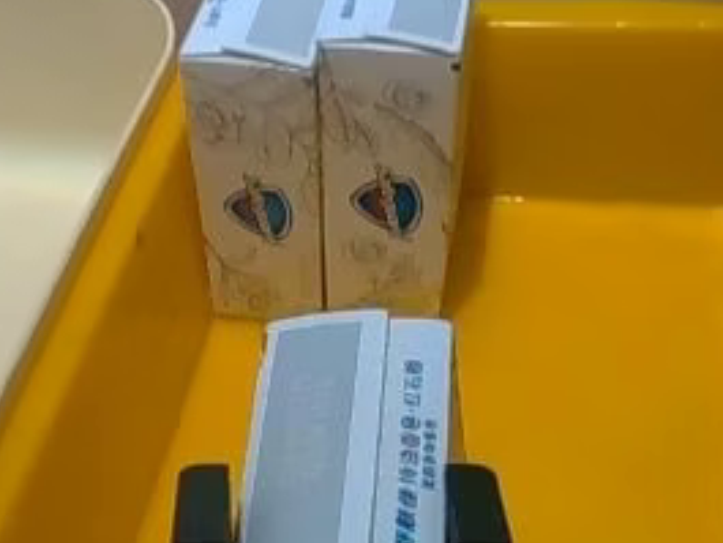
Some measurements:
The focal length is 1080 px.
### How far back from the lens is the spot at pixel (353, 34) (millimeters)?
260

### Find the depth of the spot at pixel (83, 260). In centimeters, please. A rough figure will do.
26

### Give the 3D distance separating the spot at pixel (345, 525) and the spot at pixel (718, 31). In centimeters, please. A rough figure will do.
21

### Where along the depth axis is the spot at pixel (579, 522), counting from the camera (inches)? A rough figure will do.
11

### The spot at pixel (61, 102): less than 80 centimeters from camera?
Yep

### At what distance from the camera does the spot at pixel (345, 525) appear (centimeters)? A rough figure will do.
16

